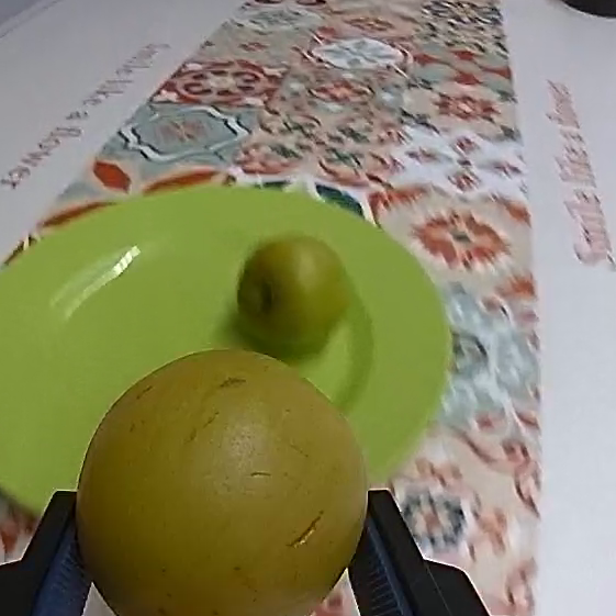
> In a depth map where nearer surfaces are rendered brighter, which of the green apple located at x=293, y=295 or the yellow-green fruit located at x=225, y=489 would appear brighter?
the yellow-green fruit
> Using a depth slice that isolates whichever of the yellow-green fruit located at x=225, y=489 and the green apple is nearer, would the slice contain the green apple?
no
